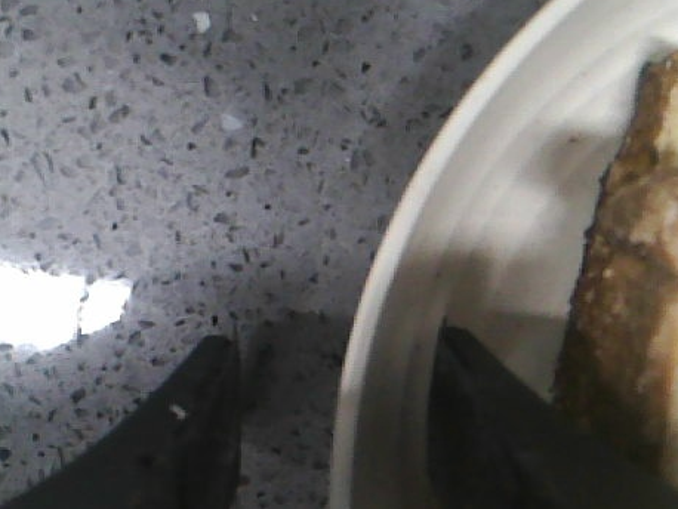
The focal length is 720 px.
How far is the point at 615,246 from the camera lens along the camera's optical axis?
0.11 metres

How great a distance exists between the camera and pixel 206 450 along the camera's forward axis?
0.312ft

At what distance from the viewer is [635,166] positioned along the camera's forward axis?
12.5 centimetres

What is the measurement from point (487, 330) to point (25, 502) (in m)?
0.09

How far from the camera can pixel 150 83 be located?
0.414 feet

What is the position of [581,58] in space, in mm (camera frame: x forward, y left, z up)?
(118, -40, 32)

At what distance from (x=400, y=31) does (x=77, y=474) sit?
9.2cm

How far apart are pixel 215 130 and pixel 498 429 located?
0.234ft

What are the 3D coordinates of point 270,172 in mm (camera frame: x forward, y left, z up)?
(130, 12, 15)

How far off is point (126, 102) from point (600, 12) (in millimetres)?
80

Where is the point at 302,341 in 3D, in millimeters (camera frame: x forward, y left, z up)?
(134, 7, -16)

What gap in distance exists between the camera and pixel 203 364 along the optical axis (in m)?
0.10

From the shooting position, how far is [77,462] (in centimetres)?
7.9

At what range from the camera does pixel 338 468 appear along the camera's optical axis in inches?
4.26

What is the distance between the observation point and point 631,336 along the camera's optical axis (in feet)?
0.33

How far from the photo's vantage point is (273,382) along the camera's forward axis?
0.438 feet

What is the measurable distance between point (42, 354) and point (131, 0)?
2.51 inches
